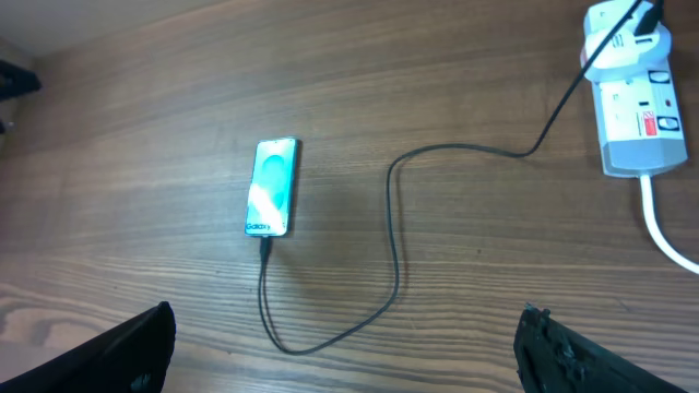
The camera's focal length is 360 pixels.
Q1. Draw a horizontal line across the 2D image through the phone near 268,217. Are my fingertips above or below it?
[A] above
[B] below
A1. [B] below

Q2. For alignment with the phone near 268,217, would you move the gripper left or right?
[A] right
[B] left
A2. [B] left

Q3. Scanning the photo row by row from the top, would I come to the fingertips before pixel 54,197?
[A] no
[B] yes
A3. [A] no

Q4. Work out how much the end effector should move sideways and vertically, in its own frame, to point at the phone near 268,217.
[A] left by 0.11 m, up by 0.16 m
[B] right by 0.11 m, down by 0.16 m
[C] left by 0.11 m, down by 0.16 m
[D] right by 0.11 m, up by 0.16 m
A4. [C] left by 0.11 m, down by 0.16 m

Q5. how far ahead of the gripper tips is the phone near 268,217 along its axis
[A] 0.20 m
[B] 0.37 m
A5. [B] 0.37 m

